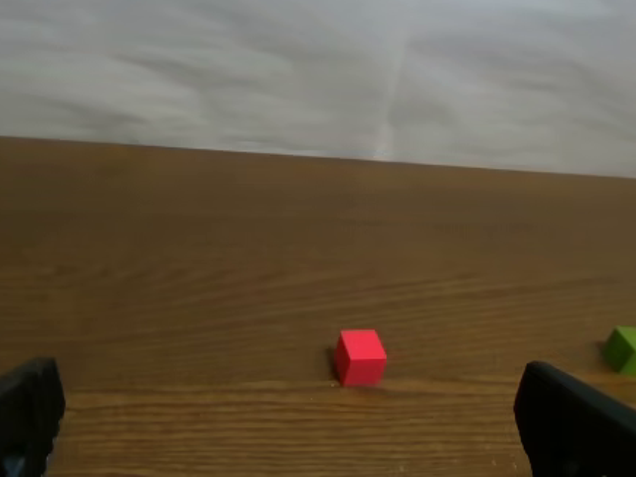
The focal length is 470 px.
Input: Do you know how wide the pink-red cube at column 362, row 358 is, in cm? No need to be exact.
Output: 4 cm
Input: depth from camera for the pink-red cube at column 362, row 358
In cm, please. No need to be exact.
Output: 31 cm
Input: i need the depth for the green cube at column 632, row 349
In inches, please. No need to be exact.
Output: 14 in
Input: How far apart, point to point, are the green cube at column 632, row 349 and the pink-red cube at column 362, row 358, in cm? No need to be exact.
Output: 22 cm
